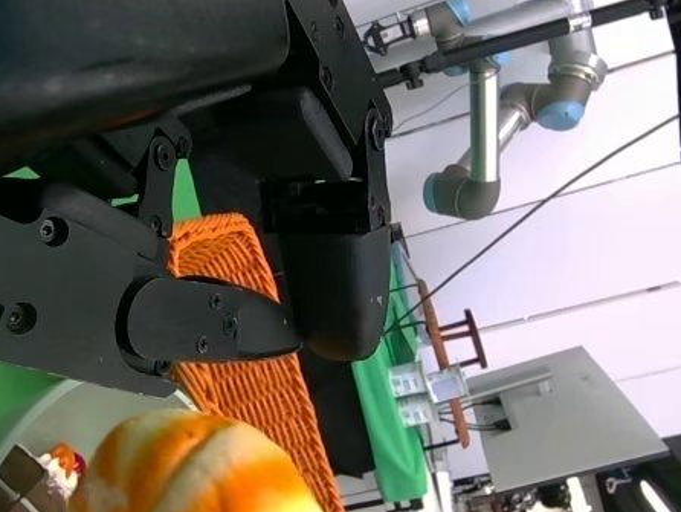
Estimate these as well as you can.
the point at x=472, y=181 camera depth: 5.0 ft
the point at x=469, y=300 vs the point at x=663, y=488 farther: the point at x=663, y=488
spatial distance the point at x=663, y=488 to the point at x=471, y=275: 13.0 ft
farther from lens, the point at x=471, y=275 or the point at x=385, y=74: the point at x=471, y=275
viewer distance to the point at x=568, y=239: 6.7 ft
depth to the point at x=664, y=103: 6.1 ft
real distance the point at x=472, y=181 to the point at x=385, y=74: 2.5 ft
